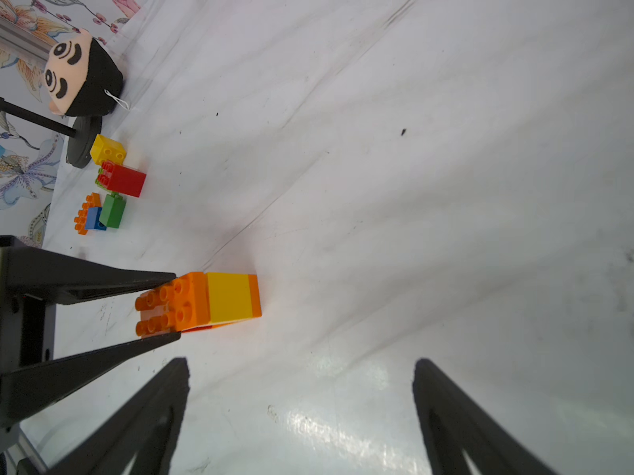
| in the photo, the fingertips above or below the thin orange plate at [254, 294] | Below. |
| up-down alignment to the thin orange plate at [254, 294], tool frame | 5 cm down. |
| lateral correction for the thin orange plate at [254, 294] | Left. |
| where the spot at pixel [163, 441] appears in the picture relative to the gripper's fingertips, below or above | Below. |
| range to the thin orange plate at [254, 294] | 21 cm. |
